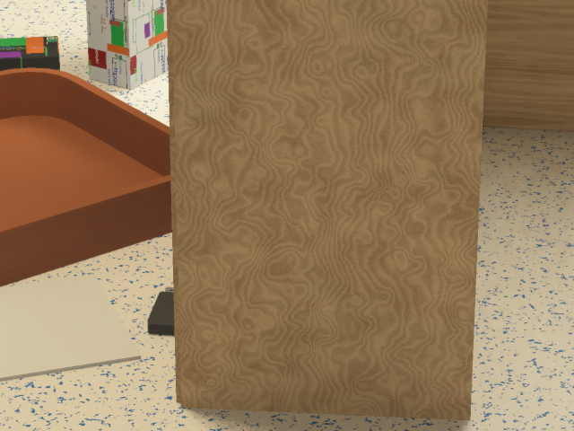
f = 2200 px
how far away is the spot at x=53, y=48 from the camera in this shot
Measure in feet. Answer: 5.2 feet
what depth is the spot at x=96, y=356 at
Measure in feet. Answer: 4.1 feet
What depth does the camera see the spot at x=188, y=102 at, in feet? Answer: 3.7 feet
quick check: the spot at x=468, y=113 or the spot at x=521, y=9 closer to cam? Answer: the spot at x=468, y=113
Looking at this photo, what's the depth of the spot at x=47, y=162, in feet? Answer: 4.8 feet
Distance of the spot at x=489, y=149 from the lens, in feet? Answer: 4.9 feet
